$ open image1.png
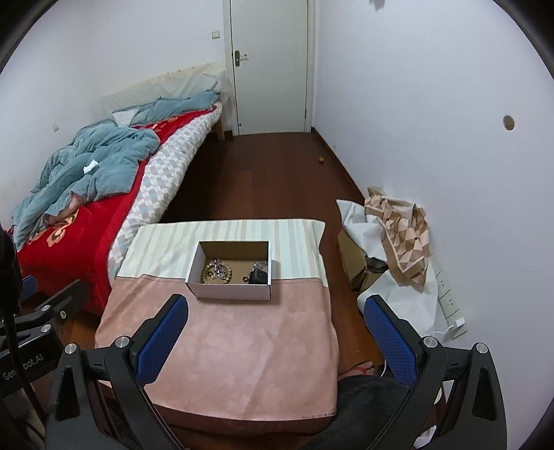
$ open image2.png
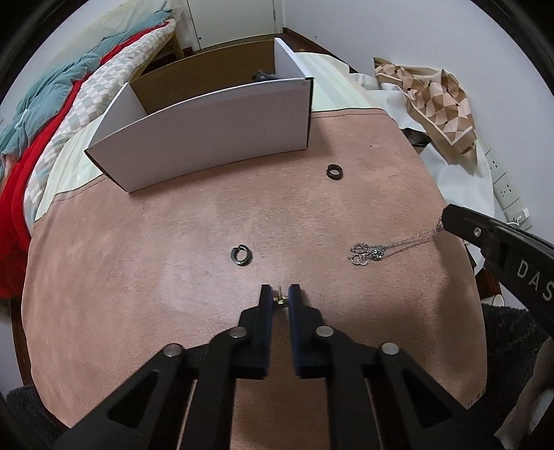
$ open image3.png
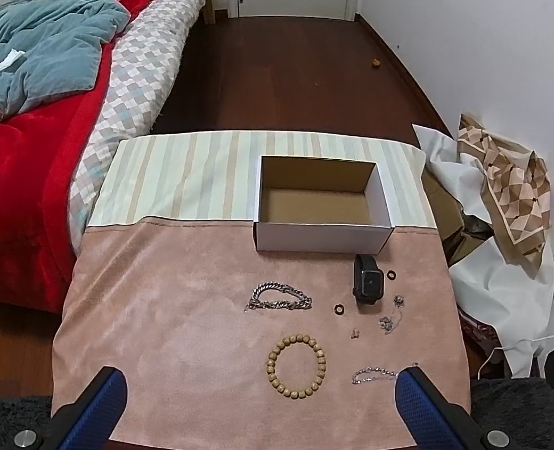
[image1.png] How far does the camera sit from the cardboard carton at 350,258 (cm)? 92.3
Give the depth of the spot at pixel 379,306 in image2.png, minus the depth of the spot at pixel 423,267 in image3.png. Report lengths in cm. -33.3
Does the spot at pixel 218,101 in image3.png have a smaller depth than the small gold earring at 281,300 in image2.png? Nope.
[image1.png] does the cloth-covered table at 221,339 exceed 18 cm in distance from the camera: Yep.
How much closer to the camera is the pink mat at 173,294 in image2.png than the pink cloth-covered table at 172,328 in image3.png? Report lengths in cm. 25.4
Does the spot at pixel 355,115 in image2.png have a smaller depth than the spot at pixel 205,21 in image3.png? Yep.
